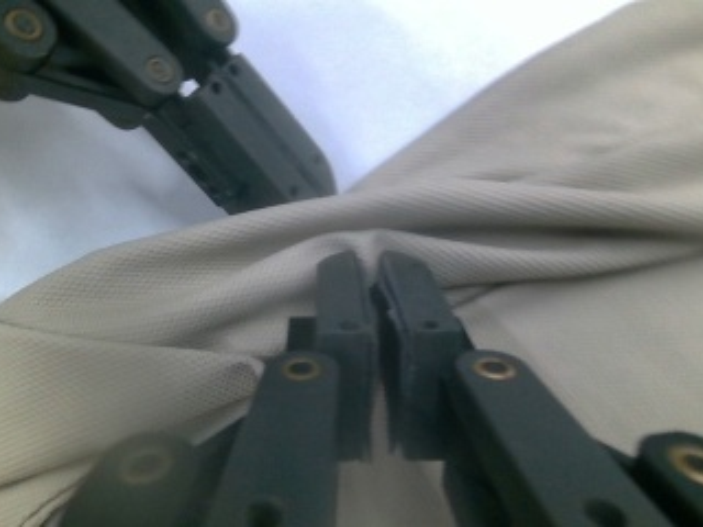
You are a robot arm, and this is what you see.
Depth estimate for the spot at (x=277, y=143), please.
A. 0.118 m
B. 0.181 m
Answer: A. 0.118 m
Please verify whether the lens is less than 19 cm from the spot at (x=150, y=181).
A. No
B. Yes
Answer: B. Yes
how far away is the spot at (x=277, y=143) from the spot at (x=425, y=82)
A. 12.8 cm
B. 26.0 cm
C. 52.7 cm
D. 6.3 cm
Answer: D. 6.3 cm
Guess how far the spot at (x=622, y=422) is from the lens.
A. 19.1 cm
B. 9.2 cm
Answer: B. 9.2 cm
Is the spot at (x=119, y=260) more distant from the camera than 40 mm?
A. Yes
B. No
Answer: A. Yes
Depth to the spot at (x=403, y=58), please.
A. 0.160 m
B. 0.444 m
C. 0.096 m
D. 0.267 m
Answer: A. 0.160 m
